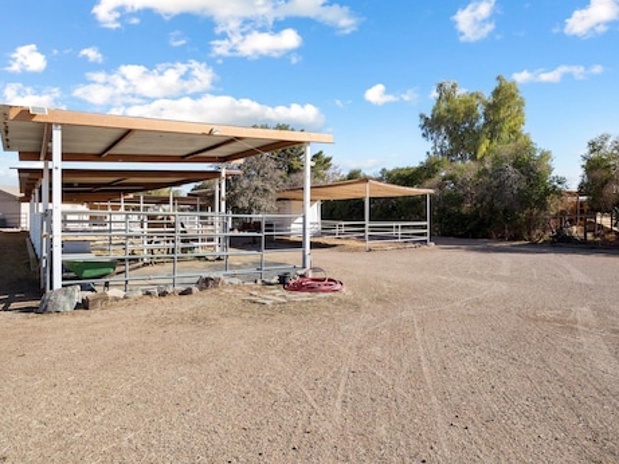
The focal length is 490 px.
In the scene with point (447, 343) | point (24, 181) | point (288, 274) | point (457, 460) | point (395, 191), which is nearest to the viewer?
point (457, 460)

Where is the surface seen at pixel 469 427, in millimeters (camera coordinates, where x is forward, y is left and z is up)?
(3320, -1080, -1319)

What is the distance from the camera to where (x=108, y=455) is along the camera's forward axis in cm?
292

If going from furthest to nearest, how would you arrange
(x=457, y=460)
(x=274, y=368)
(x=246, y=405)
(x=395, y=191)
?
(x=395, y=191) → (x=274, y=368) → (x=246, y=405) → (x=457, y=460)

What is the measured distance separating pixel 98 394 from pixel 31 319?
10.8ft

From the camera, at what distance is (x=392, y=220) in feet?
94.2

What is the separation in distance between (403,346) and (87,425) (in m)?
3.19

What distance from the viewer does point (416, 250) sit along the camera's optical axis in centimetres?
1872

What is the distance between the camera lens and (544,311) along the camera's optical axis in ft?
23.6

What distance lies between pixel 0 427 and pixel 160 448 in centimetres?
119

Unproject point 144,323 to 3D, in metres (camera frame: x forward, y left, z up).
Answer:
(6.24, 2.11, -1.17)

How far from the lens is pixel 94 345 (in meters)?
5.26

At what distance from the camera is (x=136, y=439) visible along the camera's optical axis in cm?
313

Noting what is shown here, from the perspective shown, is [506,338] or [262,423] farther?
[506,338]

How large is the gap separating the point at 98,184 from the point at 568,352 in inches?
601

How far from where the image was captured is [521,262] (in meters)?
14.2

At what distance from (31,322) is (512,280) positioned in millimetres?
8958

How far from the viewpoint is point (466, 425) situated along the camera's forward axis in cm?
334

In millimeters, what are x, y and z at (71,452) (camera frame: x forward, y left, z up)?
(2947, 1422, -1320)

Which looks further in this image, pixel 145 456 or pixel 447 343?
pixel 447 343

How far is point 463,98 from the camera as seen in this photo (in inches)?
1468

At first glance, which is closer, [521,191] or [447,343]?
[447,343]

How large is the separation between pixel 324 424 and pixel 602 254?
1705 cm
